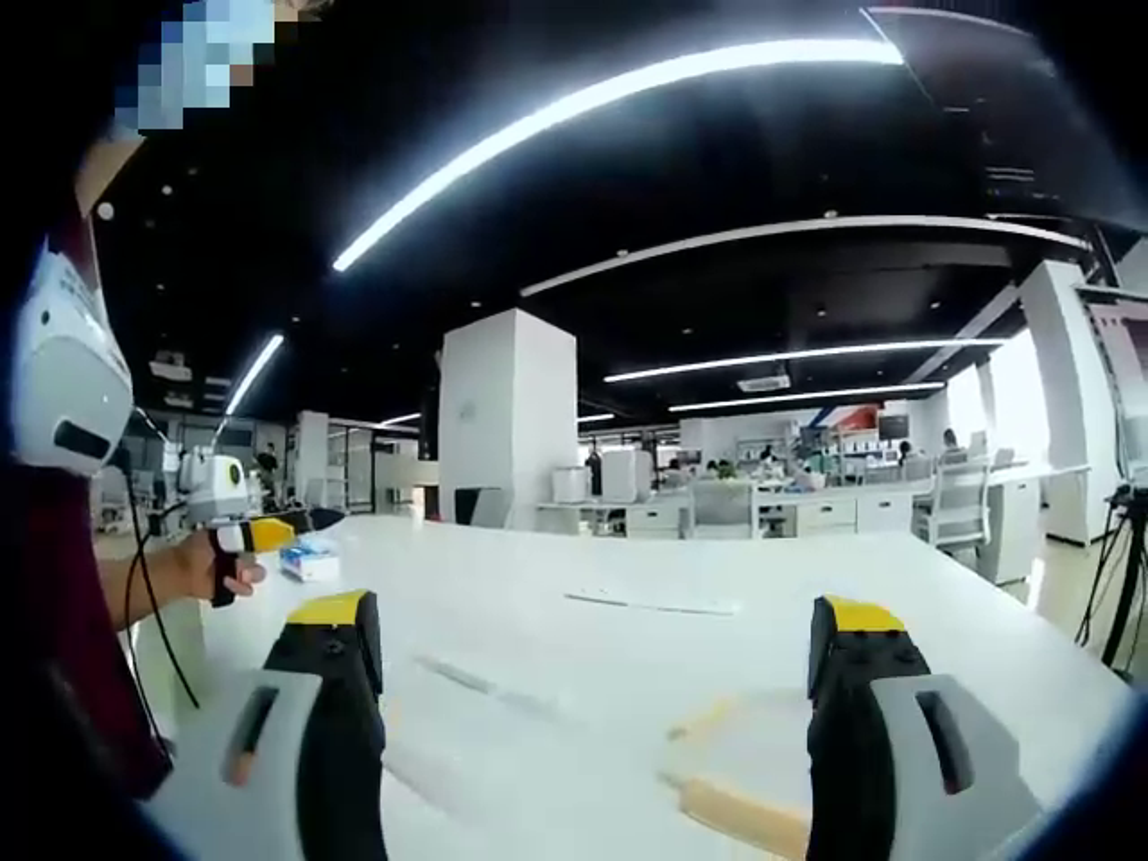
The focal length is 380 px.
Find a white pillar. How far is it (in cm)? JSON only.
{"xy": [508, 393], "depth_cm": 341.4}
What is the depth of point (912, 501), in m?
1.793
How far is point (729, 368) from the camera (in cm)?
524.4
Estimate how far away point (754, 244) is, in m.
2.775
